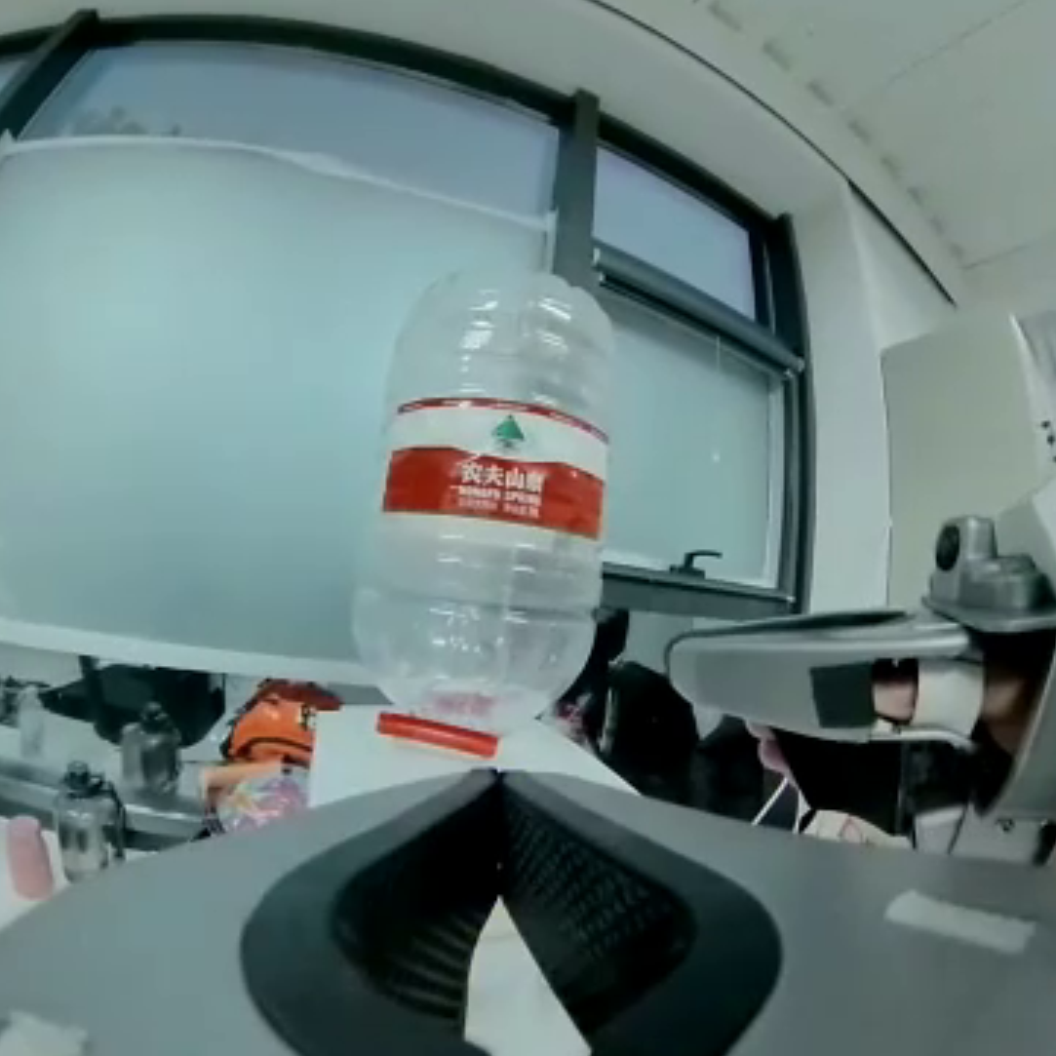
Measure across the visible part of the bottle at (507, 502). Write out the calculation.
True size ≈ 18.0 cm
Opposite edges: (385, 485), (600, 515)
Size in the image = sqrt((600 - 385)^2 + (515 - 485)^2) = 217 px
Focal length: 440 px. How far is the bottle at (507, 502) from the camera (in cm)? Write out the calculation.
Depth = focal length * true size / size in the image = 440 * 18.0 / 217 = 36.5 cm
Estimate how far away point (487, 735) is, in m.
0.345
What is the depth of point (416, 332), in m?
0.371
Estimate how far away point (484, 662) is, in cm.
34.4
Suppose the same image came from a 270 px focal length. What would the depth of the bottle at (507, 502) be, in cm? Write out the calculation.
Depth = focal length * true size / size in the image = 270 * 18.0 / 217 = 22.4 cm
